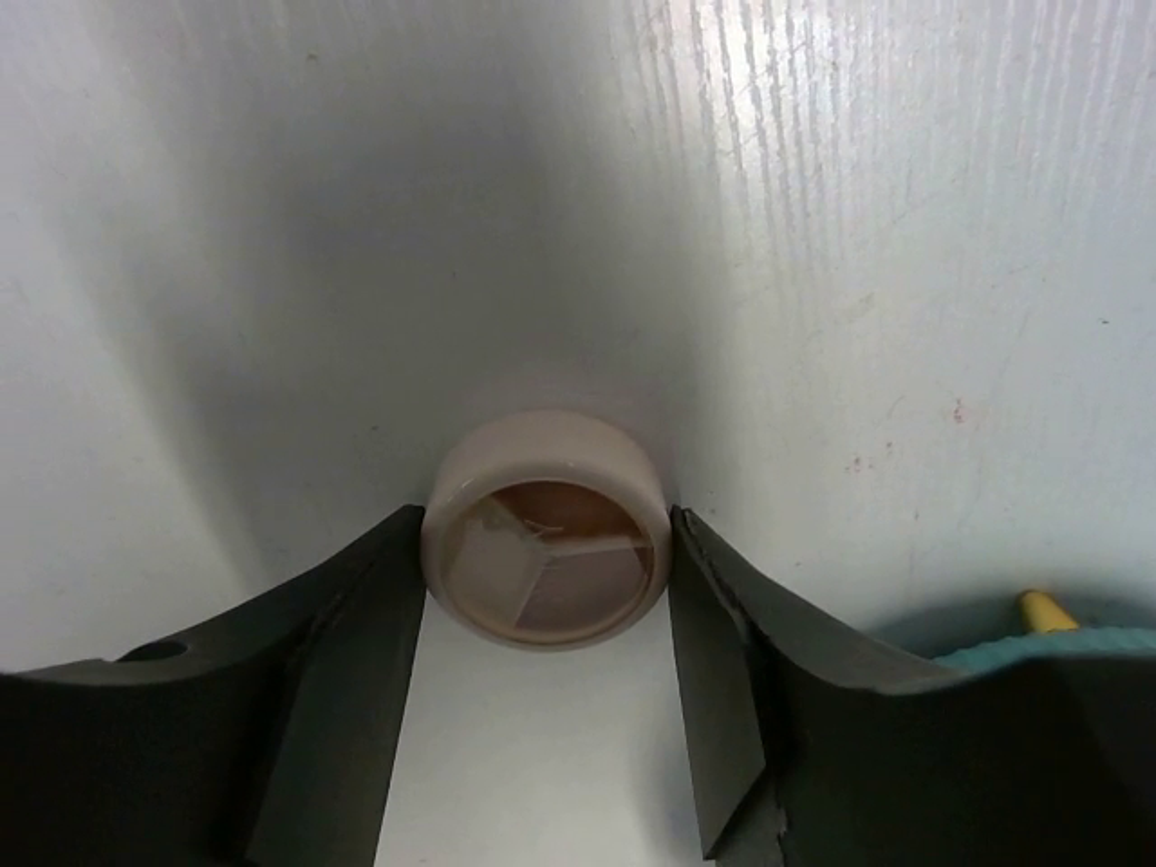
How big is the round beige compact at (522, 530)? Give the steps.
Actual span ~ 4.6 cm
Edges: (423, 530), (669, 530)
Span in pixels = 669 - 423 = 246 px
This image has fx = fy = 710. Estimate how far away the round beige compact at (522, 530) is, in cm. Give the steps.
Depth = focal length * actual span / span in pixels = 710 * 4.6 / 246 = 13.3 cm
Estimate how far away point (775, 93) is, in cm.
11.0
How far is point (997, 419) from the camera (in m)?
0.141
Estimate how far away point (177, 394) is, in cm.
13.5
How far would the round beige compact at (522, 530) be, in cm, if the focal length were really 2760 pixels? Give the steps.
Depth = focal length * actual span / span in pixels = 2760 * 4.6 / 246 = 51.6 cm
